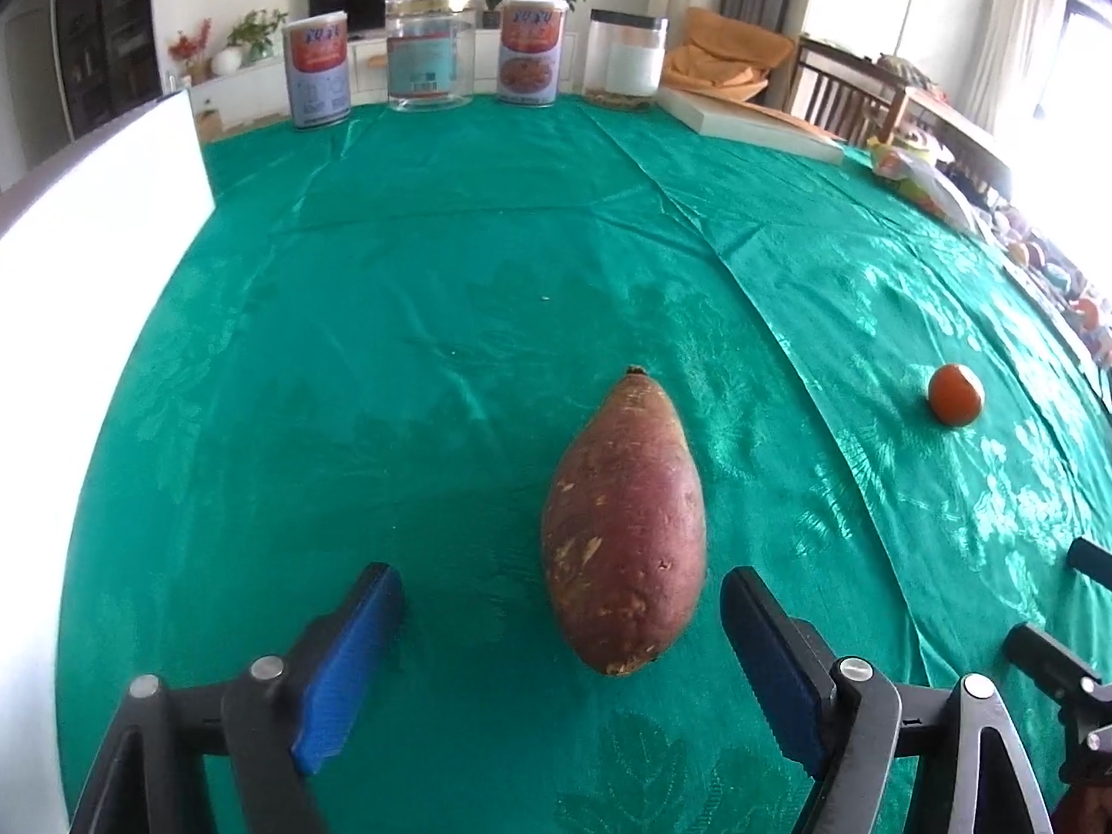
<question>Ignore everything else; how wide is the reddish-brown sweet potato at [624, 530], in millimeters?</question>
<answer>Around 38 mm.</answer>
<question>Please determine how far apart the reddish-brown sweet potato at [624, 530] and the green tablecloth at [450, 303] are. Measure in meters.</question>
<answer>Around 0.14 m.</answer>
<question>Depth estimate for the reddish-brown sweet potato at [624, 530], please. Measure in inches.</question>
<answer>Around 4 in.</answer>
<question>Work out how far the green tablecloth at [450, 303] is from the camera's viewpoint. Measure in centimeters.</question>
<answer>Around 19 cm.</answer>
